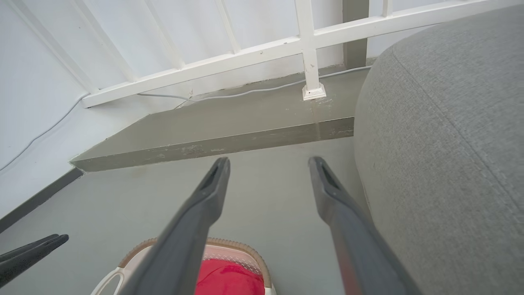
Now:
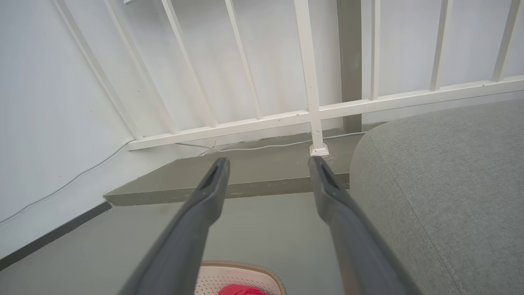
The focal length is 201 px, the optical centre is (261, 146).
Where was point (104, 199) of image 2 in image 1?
[72, 165]
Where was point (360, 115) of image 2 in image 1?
[366, 42]
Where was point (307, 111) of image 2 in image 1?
[298, 38]
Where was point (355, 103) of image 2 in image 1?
[361, 23]
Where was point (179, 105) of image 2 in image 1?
[139, 46]
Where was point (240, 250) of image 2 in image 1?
[222, 213]
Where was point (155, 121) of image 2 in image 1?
[111, 68]
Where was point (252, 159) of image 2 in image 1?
[234, 107]
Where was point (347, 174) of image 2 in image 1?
[351, 119]
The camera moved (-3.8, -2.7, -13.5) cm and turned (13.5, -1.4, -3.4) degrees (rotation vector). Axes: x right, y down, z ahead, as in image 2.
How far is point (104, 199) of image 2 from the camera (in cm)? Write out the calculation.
Match in image 1: (72, 165)
Lens distortion: too large to triangulate
Depth by eye ≈ 94.3 cm
